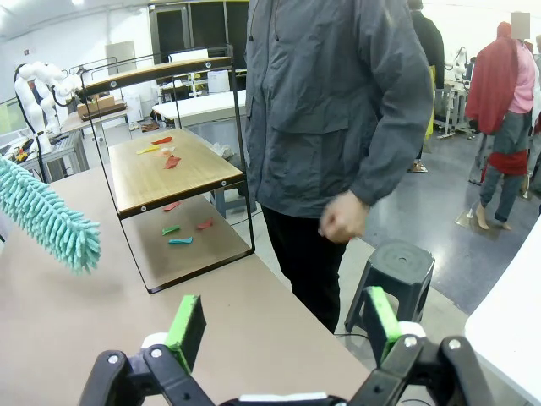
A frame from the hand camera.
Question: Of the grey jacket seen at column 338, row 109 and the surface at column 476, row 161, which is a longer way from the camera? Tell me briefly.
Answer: Farther: the surface at column 476, row 161

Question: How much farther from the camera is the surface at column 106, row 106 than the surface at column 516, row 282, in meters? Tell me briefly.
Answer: The surface at column 106, row 106 is farther by 1.814 m.

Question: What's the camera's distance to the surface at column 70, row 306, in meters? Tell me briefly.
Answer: 0.446 m, roughly.

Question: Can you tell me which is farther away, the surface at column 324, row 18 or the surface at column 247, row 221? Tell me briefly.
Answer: The surface at column 247, row 221 is further away.

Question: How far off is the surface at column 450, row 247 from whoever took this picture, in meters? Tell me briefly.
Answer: I'd estimate 1.734 m.

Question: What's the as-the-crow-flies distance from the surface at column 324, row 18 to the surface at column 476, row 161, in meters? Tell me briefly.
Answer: I'd say 2.675 m.

